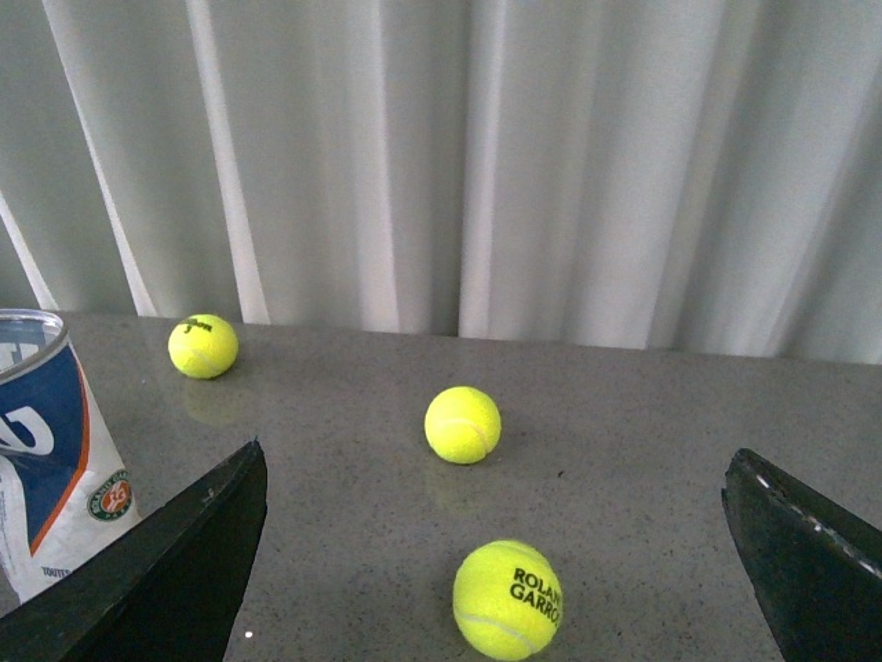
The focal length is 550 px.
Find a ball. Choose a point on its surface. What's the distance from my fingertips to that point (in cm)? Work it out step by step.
Where the fingertips would meet: pixel (484, 461), depth ≈ 10.0 cm
Ball: pixel (506, 597), depth ≈ 31.5 cm
Ahead = object depth - fingertip depth = 31.5 - 10.0 = 21.5 cm
Right of the fingertips ≈ 2.9 cm
Down from the fingertips ≈ 12.7 cm
Distance = √(ahead² + right² + down²) = √(21.5² + 2.9² + 12.7²) = 25.1 cm
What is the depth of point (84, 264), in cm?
70.7
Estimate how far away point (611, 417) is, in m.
0.556
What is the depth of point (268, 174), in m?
0.599
